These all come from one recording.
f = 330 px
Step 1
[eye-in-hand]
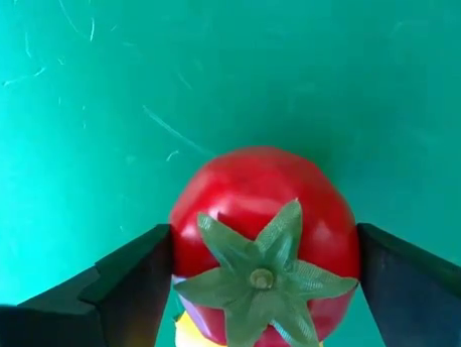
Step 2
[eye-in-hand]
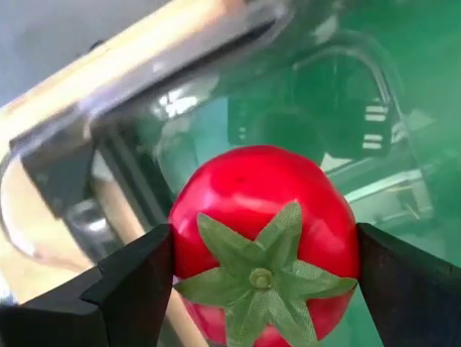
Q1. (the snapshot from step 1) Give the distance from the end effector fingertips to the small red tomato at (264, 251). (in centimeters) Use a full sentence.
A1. The gap from the gripper tips to the small red tomato at (264, 251) is around 2.7 cm.

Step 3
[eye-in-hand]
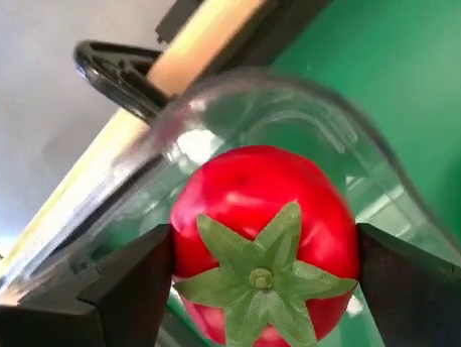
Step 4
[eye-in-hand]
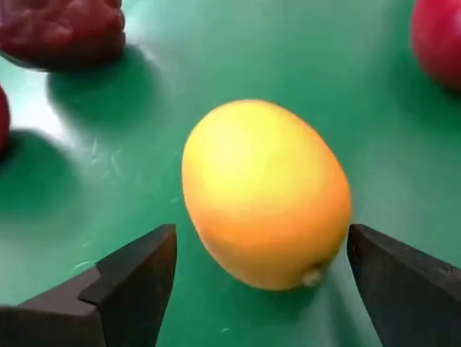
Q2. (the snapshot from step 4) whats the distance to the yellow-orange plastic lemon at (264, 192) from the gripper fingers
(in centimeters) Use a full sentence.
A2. The gap between the jaw tips and the yellow-orange plastic lemon at (264, 192) is about 2.2 cm.

